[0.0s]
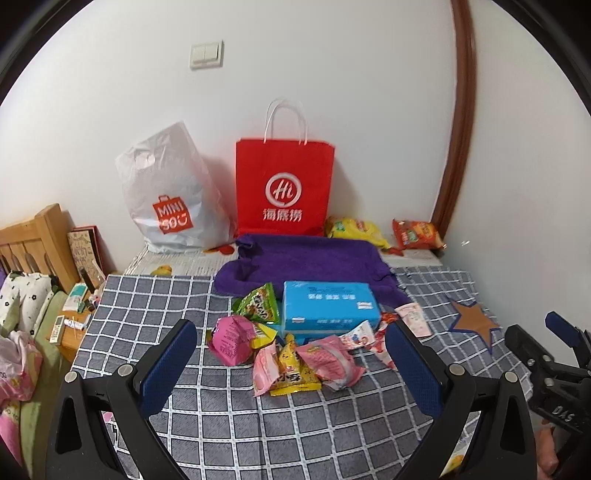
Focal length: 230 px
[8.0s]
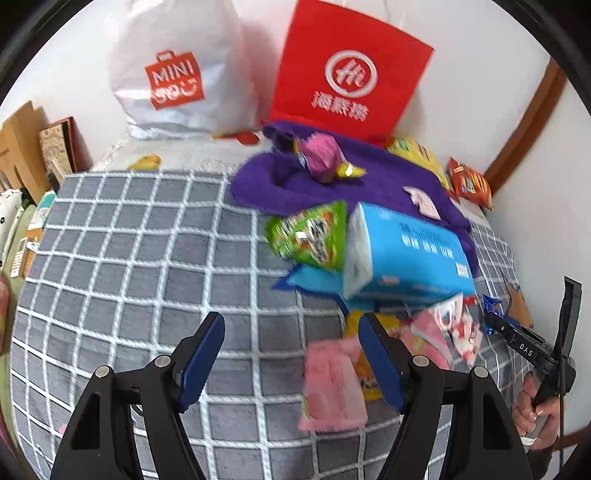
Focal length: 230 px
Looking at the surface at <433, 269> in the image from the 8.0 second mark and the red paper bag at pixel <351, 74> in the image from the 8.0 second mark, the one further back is the red paper bag at pixel <351, 74> in the image from the 8.0 second mark.
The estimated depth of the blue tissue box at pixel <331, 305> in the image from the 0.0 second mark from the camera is 342 millimeters.
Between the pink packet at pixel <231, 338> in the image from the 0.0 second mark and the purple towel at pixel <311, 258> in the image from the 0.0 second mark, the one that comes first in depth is the pink packet.
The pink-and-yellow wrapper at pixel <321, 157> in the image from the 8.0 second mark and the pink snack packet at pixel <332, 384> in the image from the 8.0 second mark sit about 231 millimeters from each other.
